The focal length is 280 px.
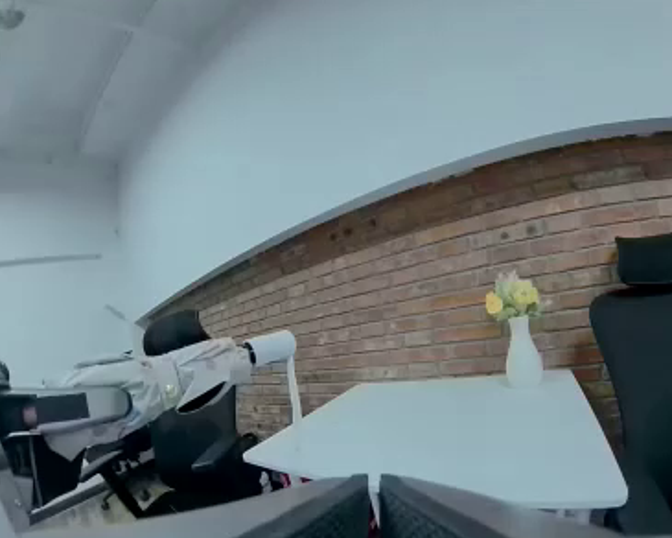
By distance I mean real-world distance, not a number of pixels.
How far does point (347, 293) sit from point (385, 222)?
33.0cm

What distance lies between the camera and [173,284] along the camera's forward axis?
183.1 centimetres

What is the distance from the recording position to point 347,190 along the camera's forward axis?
1010mm

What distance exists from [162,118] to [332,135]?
1799 mm

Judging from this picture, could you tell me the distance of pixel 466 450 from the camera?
41.4 centimetres

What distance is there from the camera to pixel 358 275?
3.723ft

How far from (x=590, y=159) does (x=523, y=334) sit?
603 mm

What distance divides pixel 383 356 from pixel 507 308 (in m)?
0.54

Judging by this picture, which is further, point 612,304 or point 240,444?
point 240,444

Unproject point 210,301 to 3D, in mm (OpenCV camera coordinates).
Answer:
(-832, 187, 1797)

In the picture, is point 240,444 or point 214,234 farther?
point 214,234

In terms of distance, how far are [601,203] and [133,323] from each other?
3475mm

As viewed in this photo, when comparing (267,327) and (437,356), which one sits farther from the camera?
(267,327)

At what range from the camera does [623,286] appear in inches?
23.01

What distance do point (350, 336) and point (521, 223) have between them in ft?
2.54

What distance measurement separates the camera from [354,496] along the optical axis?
0.08 m

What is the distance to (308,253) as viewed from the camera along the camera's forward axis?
1.29m

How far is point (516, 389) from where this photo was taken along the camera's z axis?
62.4 centimetres

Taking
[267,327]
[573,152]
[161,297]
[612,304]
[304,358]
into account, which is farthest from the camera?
[161,297]

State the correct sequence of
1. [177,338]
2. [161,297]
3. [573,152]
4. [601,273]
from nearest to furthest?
[601,273] → [573,152] → [177,338] → [161,297]

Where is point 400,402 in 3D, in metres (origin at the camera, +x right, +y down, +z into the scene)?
(0.196, 0.408, 0.771)

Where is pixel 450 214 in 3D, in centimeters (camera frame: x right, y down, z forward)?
(38.5, -19.9, 92.7)

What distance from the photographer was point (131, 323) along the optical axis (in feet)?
8.33
